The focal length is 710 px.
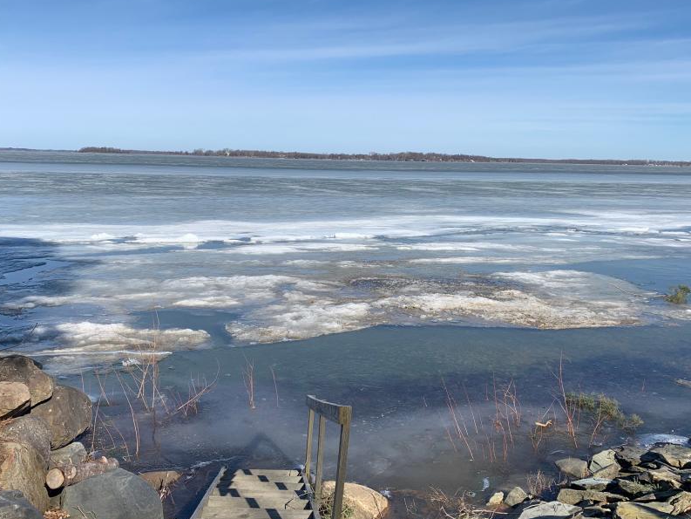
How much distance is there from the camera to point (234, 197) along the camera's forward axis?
44997 millimetres

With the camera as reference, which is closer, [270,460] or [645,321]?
[270,460]

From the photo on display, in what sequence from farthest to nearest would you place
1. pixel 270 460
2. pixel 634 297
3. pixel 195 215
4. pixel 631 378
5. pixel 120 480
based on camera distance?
pixel 195 215, pixel 634 297, pixel 631 378, pixel 270 460, pixel 120 480

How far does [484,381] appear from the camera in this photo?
10.9 meters

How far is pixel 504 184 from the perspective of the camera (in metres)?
76.3

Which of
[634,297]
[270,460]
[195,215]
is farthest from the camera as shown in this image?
[195,215]

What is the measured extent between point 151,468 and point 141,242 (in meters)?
16.6

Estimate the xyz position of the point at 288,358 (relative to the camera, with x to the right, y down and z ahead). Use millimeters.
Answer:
(-935, 1642, 11668)

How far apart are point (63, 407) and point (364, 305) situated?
7.75 meters

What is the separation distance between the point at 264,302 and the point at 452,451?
729 centimetres

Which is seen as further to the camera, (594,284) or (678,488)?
(594,284)

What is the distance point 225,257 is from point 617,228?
18986mm

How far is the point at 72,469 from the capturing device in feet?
22.3

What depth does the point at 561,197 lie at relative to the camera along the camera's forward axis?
5512cm

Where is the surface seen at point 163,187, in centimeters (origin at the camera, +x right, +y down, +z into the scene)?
(-1374, -545, 5350)

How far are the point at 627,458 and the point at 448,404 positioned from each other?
2720 mm

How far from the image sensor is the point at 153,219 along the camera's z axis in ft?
99.9

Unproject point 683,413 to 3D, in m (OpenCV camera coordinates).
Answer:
(4.67, 2.13, 9.76)

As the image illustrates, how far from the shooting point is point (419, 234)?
27.8 m

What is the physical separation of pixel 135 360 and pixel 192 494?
4.23m

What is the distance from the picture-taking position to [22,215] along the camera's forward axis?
31033 mm

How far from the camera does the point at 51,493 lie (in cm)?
639

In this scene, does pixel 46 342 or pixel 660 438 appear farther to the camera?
pixel 46 342
